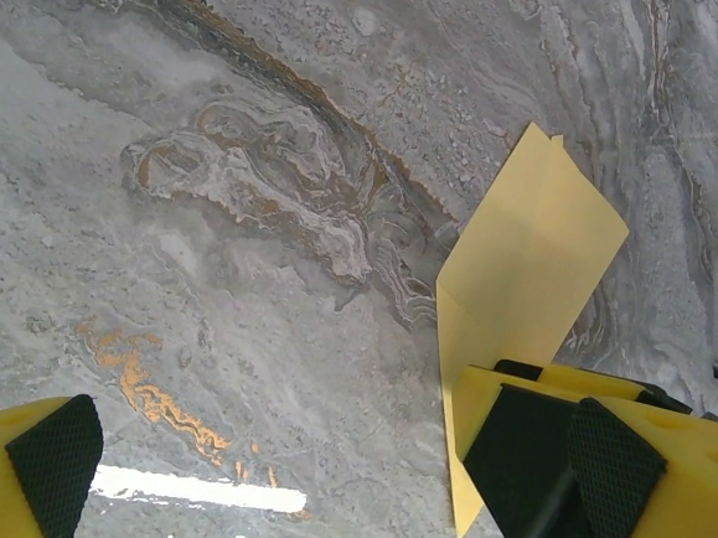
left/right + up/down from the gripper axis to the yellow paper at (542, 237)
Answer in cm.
Shift 11 cm to the right and 4 cm down.
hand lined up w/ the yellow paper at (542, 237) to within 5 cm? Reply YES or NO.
NO.
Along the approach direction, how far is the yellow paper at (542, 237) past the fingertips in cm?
16 cm in the pointing direction.
